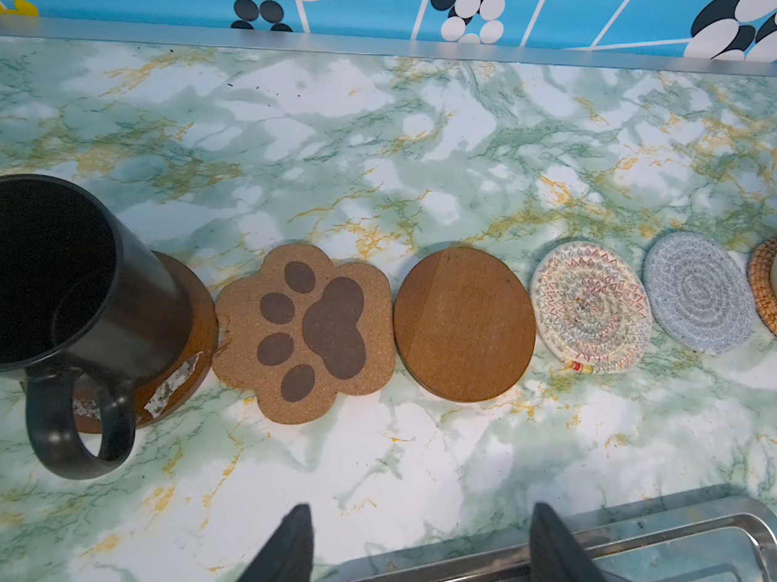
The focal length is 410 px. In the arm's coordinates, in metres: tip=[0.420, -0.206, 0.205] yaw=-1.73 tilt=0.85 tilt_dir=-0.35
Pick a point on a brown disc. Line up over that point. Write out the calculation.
Brown disc: pixel (191, 355)
Going straight down, the gripper lands at: (350, 483)
Offset right in the image ≈ -0.106 m
Offset up in the image ≈ 0.072 m
Image right, in the arm's axes = (cos(yaw), sin(yaw)) = (cos(-1.73), sin(-1.73)) = (-0.159, -0.987)
Image up, in the arm's axes = (-sin(yaw), cos(yaw)) = (0.987, -0.159)
Move = offset right × image right + offset up × image up = -0.106 × (-0.159, -0.987) + 0.072 × (0.987, -0.159) = (0.088, 0.093) m
New position = tip + move = (0.420, -0.206) + (0.088, 0.093) = (0.508, -0.113) m
Distance to move = √(0.088² + 0.093²) = 0.128 m
Already lined up (within 0.02 m)? 0.128 ≥ 0.02, so no
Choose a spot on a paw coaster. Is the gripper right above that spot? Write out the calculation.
Paw coaster: pixel (309, 336)
Going straight down, the gripper lands at: (350, 483)
Offset right in the image ≈ -0.034 m
Offset up in the image ≈ 0.089 m
Image right, in the arm's axes = (cos(yaw), sin(yaw)) = (cos(-1.73), sin(-1.73)) = (-0.159, -0.987)
Image up, in the arm's axes = (-sin(yaw), cos(yaw)) = (0.987, -0.159)
Move = offset right × image right + offset up × image up = -0.034 × (-0.159, -0.987) + 0.089 × (0.987, -0.159) = (0.093, 0.019) m
New position = tip + move = (0.420, -0.206) + (0.093, 0.019) = (0.513, -0.187) m
Distance to move = √(0.093² + 0.019²) = 0.095 m
Lined up (within 0.02 m)? 0.095 ≥ 0.02, so no
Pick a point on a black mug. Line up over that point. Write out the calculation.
Black mug: pixel (16, 278)
Going straight down, the gripper lands at: (350, 483)
Offset right in the image ≈ -0.181 m
Offset up in the image ≈ 0.095 m
Image right, in the arm's axes = (cos(yaw), sin(yaw)) = (cos(-1.73), sin(-1.73)) = (-0.159, -0.987)
Image up, in the arm's axes = (-sin(yaw), cos(yaw)) = (0.987, -0.159)
Move = offset right × image right + offset up × image up = -0.181 × (-0.159, -0.987) + 0.095 × (0.987, -0.159) = (0.123, 0.164) m
New position = tip + move = (0.420, -0.206) + (0.123, 0.164) = (0.543, -0.042) m
Distance to move = √(0.123² + 0.164²) = 0.205 m
Already lined up (within 0.02 m)? 0.205 ≥ 0.02, so no
